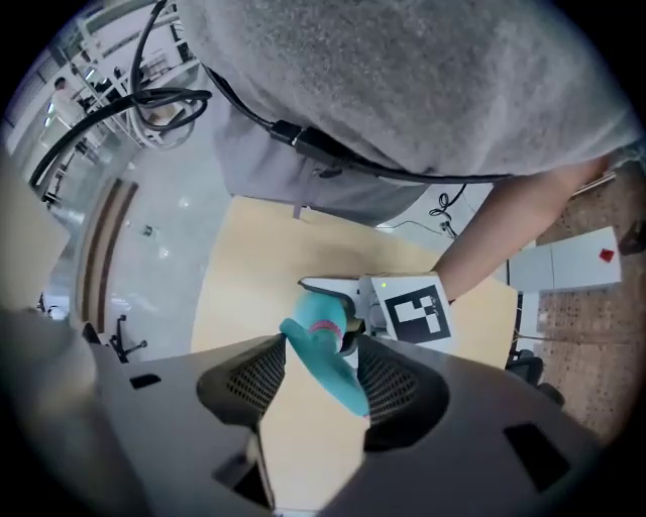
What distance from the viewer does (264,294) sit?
29.7 cm

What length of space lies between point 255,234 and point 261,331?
0.20 m

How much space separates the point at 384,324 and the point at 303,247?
0.679 feet

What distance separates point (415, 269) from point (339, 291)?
0.22 metres

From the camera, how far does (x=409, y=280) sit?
15.5 cm

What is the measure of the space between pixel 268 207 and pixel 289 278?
16.0 cm

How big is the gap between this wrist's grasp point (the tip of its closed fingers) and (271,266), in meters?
0.22

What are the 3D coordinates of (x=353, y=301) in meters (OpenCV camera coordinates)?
(0.046, 0.055, 0.214)

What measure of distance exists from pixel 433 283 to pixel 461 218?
2085 millimetres

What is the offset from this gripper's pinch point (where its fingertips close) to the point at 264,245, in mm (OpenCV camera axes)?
(-111, -89, 200)

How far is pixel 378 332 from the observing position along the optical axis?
18.3 centimetres

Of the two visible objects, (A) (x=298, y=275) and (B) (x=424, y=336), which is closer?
(B) (x=424, y=336)

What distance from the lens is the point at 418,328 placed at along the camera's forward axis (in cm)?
14.2

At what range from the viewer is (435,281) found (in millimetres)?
138

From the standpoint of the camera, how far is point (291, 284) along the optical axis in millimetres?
299

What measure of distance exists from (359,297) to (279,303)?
0.549 ft

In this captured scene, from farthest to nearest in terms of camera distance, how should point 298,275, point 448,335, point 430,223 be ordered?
point 430,223, point 298,275, point 448,335

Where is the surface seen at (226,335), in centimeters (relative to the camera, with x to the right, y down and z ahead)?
(-20.9, 16.0, 28.5)

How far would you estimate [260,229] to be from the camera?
0.31 meters

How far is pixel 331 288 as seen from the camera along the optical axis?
0.23 meters

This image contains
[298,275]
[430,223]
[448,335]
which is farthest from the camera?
[430,223]

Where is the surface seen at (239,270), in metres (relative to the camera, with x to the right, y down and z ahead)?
(-0.173, 0.015, 0.299)

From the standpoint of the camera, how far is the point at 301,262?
1.001 ft

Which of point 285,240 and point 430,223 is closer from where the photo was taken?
point 285,240

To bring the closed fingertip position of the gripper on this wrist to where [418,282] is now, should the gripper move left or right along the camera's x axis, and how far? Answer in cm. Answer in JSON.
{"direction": "right", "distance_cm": 11.2}
